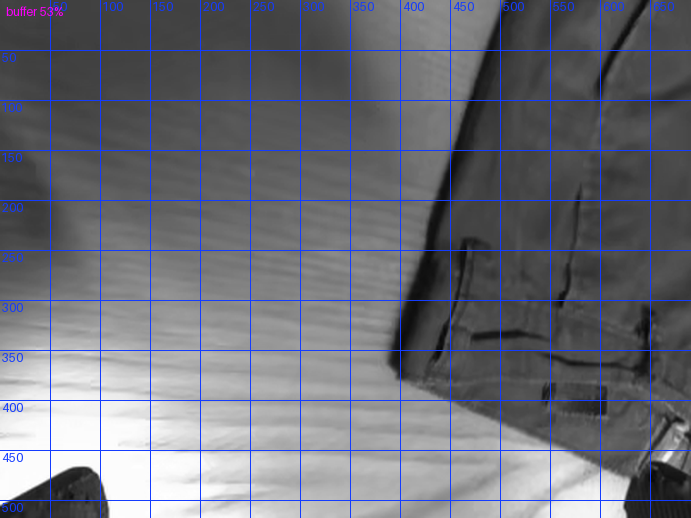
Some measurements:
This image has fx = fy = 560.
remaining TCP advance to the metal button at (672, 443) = 15 cm
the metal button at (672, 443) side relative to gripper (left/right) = right
